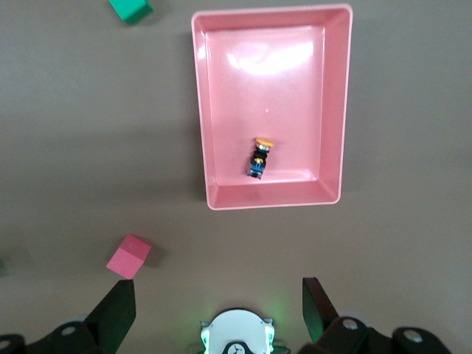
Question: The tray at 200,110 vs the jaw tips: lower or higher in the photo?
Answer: higher

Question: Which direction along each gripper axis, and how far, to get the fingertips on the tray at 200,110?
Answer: left by 4.6 cm, up by 13.3 cm and forward by 31.9 cm

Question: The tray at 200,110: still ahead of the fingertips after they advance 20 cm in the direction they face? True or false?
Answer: true

